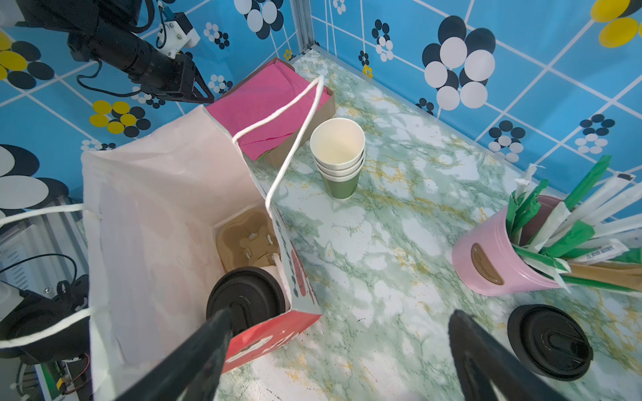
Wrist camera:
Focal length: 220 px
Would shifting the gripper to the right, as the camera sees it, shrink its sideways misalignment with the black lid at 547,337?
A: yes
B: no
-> A
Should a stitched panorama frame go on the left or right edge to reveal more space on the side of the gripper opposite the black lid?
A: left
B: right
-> A
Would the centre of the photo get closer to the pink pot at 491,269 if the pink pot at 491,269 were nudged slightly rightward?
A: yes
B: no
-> B
